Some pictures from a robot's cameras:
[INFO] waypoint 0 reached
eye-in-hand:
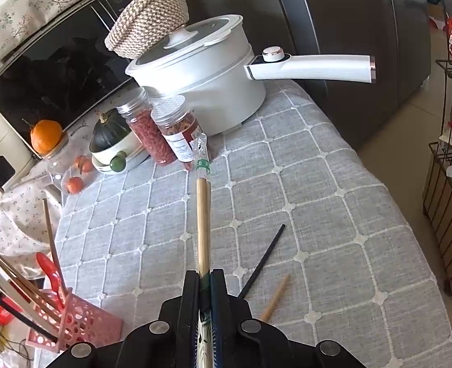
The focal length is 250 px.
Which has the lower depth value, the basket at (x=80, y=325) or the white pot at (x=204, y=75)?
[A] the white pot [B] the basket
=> B
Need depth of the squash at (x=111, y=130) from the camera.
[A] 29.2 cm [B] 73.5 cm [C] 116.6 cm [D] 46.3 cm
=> D
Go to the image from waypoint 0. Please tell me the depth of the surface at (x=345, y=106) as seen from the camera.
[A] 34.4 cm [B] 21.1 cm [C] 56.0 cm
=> C
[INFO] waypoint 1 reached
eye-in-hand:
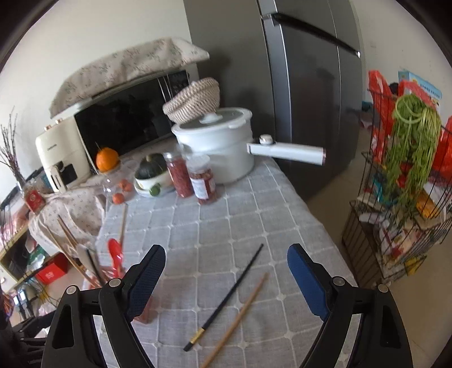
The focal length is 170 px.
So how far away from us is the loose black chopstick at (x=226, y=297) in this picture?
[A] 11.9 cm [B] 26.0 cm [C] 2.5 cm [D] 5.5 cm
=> B
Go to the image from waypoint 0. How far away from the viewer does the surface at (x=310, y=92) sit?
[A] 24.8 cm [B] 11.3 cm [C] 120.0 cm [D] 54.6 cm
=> D
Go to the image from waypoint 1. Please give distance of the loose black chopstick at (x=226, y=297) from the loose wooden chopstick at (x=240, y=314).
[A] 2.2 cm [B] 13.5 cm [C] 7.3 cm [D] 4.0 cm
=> D
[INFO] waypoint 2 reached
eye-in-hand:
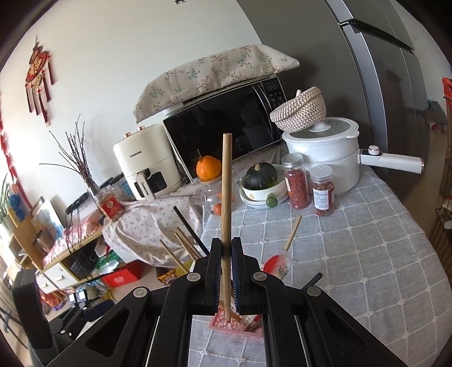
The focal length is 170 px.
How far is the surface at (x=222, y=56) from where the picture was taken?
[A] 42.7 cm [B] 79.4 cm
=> A
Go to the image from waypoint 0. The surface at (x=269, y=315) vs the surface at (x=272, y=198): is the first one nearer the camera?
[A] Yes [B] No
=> A
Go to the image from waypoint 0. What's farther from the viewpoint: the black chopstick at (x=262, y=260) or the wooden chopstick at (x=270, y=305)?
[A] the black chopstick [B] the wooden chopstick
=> A
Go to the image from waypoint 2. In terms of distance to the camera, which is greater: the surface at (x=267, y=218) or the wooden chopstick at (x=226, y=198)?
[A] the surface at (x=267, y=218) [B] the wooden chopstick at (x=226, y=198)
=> A
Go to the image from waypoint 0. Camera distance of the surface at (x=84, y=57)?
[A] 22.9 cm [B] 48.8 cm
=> B
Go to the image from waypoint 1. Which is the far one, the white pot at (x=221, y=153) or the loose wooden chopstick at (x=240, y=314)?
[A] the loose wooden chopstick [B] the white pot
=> B
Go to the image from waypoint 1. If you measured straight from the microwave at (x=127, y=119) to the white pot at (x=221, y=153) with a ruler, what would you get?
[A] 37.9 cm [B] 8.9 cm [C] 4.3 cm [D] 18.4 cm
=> A
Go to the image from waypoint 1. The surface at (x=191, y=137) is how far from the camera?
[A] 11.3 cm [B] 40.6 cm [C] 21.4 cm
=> B
